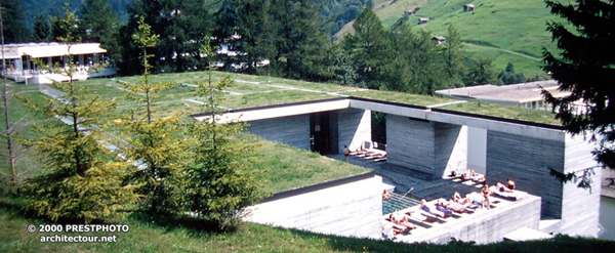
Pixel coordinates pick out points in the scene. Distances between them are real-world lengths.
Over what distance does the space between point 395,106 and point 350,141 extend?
4845 millimetres

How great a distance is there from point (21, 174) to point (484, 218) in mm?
12666

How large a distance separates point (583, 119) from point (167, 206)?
8.00 metres

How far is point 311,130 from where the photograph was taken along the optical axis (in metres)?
24.7

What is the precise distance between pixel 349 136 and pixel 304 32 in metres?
20.1

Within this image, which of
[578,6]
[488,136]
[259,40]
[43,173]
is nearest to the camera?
[578,6]

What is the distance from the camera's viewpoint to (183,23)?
40.9 m

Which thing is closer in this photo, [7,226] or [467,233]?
[7,226]

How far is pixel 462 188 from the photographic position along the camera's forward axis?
19328 mm

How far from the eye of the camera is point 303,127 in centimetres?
2378

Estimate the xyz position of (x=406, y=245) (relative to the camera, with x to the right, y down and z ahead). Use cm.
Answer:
(211, 253, 1075)

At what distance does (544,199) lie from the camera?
17234mm

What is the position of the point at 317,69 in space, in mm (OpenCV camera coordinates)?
(835, -4923, 43250)

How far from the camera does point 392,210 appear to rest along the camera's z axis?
17.2 metres

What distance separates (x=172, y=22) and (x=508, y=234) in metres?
32.7

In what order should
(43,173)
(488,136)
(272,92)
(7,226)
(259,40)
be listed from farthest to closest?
(259,40) → (272,92) → (488,136) → (43,173) → (7,226)

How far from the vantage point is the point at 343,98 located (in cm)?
2362

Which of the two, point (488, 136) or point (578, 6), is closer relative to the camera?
point (578, 6)

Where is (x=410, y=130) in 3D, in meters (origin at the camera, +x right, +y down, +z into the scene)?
(4.39, 0.17, 21.48)

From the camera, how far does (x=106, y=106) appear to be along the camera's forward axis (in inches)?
338

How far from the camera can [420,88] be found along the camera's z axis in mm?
43125

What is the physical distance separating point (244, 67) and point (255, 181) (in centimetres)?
3353
